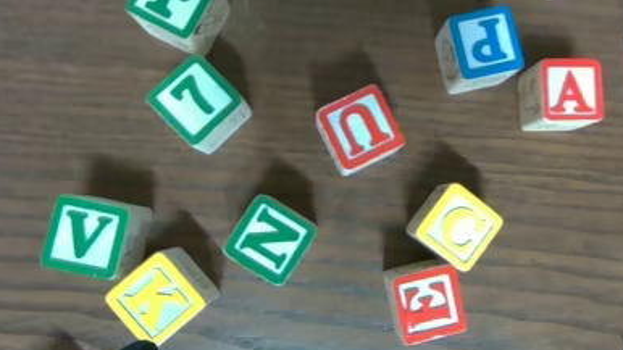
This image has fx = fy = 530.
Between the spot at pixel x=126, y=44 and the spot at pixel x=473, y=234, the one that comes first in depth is the spot at pixel x=473, y=234.
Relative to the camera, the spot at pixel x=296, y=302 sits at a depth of 25 cm.
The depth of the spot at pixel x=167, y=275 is 23 cm.
